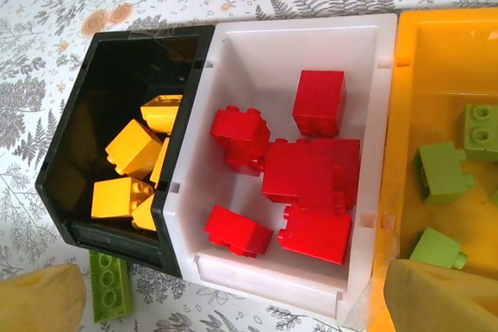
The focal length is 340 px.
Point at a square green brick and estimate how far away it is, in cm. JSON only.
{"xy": [482, 120], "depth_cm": 20.8}
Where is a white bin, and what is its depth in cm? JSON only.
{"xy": [256, 61], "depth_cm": 26.0}
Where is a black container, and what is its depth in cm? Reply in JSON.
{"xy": [129, 67], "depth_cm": 31.9}
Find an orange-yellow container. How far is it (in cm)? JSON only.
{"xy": [449, 54], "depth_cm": 20.2}
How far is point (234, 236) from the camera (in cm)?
21.5
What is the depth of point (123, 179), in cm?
28.3
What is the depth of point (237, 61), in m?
0.26
